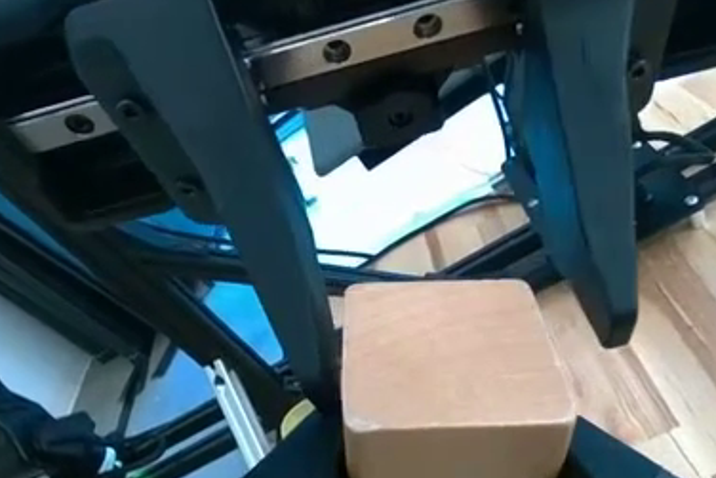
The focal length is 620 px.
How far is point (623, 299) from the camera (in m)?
0.11
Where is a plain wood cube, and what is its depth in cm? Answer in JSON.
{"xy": [452, 412], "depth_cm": 8.0}
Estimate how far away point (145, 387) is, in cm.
294.6
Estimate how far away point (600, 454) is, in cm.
8.2
